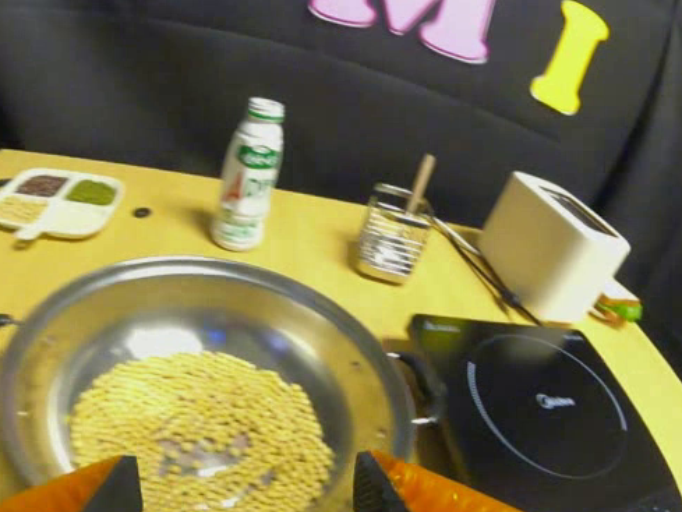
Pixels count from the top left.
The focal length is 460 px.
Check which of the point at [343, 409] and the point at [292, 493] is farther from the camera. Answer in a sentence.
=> Of the point at [343, 409] and the point at [292, 493], the more distant from the viewpoint is the point at [343, 409].
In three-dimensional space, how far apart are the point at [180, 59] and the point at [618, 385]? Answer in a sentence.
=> distance from the point at [180, 59] to the point at [618, 385] is roughly 81.4cm
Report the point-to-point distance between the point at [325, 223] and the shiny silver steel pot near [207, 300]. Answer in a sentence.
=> The Euclidean distance from the point at [325, 223] to the shiny silver steel pot near [207, 300] measures 33.6cm.
